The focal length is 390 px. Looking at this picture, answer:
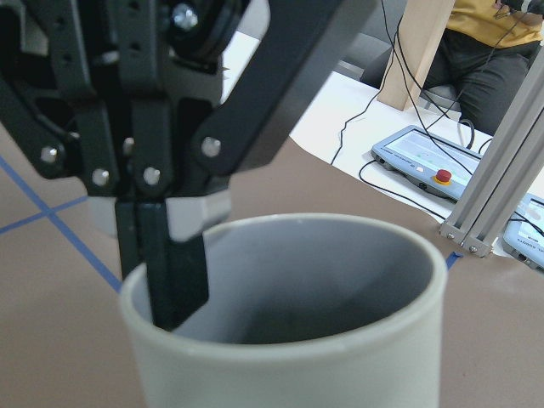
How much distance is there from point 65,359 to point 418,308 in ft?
1.15

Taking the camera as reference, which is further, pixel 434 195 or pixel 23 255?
pixel 434 195

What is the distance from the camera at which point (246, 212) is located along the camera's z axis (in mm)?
543

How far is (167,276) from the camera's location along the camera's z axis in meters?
0.12

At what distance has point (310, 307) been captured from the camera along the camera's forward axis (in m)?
0.15

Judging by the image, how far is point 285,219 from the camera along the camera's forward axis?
14.3 cm

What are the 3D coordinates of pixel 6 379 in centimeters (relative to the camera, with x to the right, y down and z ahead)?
(-22.3, 14.8, 32.6)

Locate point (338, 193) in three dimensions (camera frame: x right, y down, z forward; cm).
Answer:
(10.2, -1.5, 61.2)

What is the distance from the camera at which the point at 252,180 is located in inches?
23.90

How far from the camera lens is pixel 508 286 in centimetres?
50.0

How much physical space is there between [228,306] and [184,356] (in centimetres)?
5.3

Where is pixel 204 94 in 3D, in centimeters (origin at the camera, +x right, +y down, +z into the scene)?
(-2.0, -3.2, 11.7)

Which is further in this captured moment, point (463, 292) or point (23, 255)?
point (463, 292)

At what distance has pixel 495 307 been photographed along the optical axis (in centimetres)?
46.9

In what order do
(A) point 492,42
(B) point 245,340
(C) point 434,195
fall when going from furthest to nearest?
(A) point 492,42 → (C) point 434,195 → (B) point 245,340

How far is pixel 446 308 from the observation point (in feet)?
1.50

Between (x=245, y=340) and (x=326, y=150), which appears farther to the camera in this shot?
(x=326, y=150)

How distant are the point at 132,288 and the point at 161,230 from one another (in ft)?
0.06

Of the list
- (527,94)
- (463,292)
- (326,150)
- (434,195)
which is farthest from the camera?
(326,150)

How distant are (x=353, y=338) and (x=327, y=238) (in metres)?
0.06

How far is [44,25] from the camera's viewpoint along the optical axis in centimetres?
11.0

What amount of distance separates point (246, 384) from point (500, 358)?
427mm

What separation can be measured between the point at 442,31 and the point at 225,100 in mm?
1200
